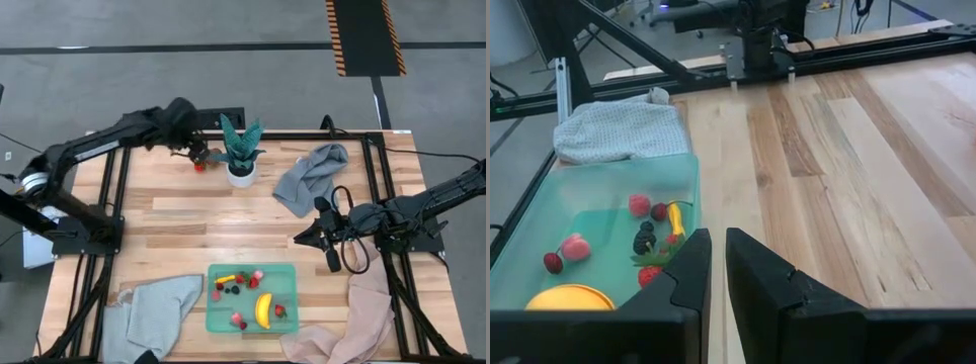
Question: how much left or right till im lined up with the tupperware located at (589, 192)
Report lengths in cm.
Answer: 13.6 cm left

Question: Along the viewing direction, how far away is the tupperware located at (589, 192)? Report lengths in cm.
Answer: 42.4 cm

